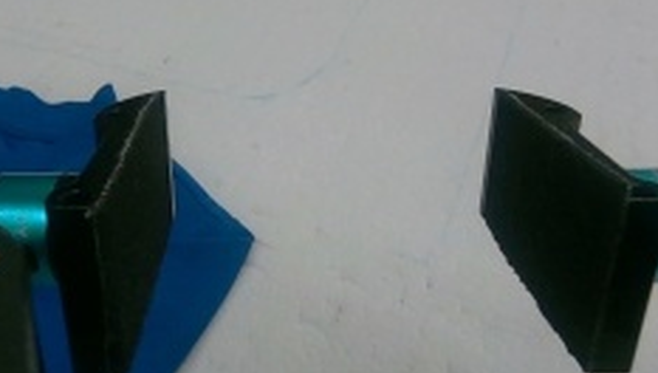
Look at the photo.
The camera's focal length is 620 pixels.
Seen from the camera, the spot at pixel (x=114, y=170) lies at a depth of 7.9 centimeters.
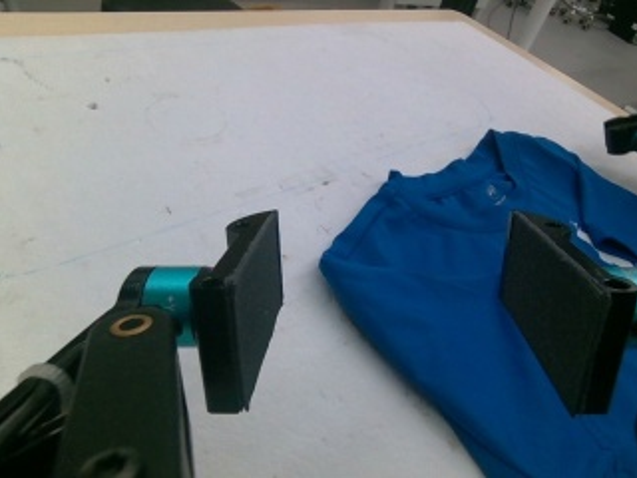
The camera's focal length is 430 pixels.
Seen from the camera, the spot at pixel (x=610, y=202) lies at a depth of 33.1 centimeters.
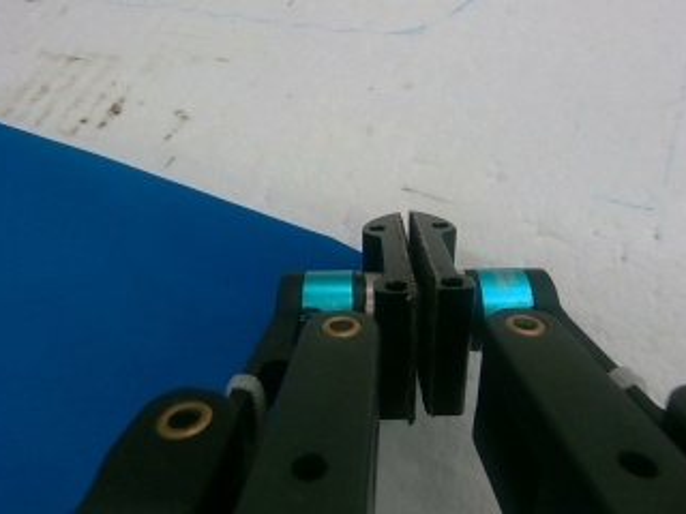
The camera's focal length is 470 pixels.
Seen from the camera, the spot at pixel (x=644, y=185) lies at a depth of 11.9 centimeters.
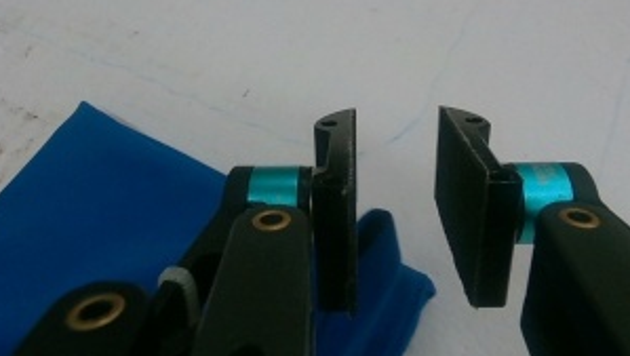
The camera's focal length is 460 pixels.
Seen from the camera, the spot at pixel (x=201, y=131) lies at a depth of 20.0 centimeters.
